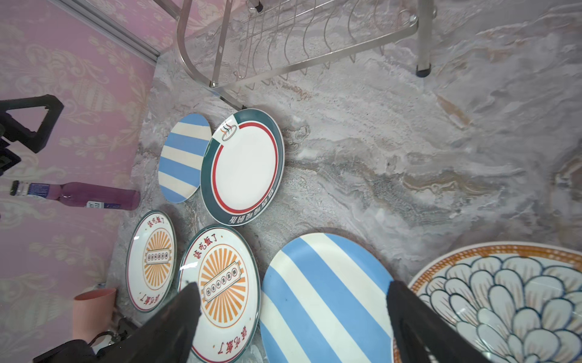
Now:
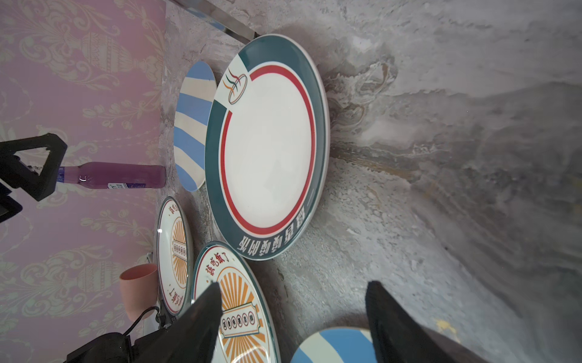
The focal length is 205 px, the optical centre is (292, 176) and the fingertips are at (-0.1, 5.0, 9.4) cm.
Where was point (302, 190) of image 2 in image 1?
[271, 181]
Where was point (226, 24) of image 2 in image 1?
[221, 94]
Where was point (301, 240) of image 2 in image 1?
[269, 210]
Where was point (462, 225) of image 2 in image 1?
[332, 183]
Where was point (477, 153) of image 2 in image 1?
[335, 158]
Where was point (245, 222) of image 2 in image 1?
[232, 209]
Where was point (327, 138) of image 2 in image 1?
[283, 156]
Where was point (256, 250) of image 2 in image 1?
[242, 220]
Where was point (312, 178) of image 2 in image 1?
[276, 173]
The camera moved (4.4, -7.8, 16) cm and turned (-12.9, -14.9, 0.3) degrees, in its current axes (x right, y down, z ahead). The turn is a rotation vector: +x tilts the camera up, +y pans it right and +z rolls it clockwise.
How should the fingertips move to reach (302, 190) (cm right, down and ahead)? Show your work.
Match in image 1: (271, 181)
Lens distortion: small
With the camera's turn undone = (271, 181) rotated by (12.9, 14.9, -0.3) degrees = (325, 134)
Shift in y = 134 - 190 = -56 px
Pixels from centre = 134 - 176 = -42 px
Depth = (focal length * move down - pixels from centre * move ahead) / shift = (205 * (-7.8) - (-42) * 16) / (-56) = (-1599 - (-672)) / (-56) = -927 / (-56) = 16.6 cm
Right of the camera = (x - centre x) * depth / focal length = (302 - 292) * 16.6 / 205 = 0.8 cm
Down from the camera = (y - centre y) * depth / focal length = (190 - 176) * 16.6 / 205 = 1.1 cm
From the fingertips = (right, down, depth) - fingertips = (0.8, 1.1, 16.6) - (-0.1, 5.0, 9.4) = (0.9, -3.9, 7.2) cm
If I closed now, would that point be between the fingertips? no
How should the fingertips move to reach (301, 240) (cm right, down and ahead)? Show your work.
Match in image 1: (269, 210)
Lens distortion: small
With the camera's turn undone = (269, 210) rotated by (12.9, 14.9, -0.3) degrees = (323, 163)
Shift in y = 163 - 240 = -77 px
Pixels from centre = 163 - 176 = -13 px
Depth = (focal length * move down - pixels from centre * move ahead) / shift = (205 * (-7.8) - (-13) * 16) / (-77) = (-1599 - (-208)) / (-77) = -1391 / (-77) = 18.1 cm
Right of the camera ≈ 0.8 cm
Down from the camera ≈ 5.3 cm
From the fingertips = (right, down, depth) - fingertips = (0.8, 5.3, 18.1) - (-0.1, 5.0, 9.4) = (0.9, 0.3, 8.7) cm
If I closed now, would that point be between the fingertips? no
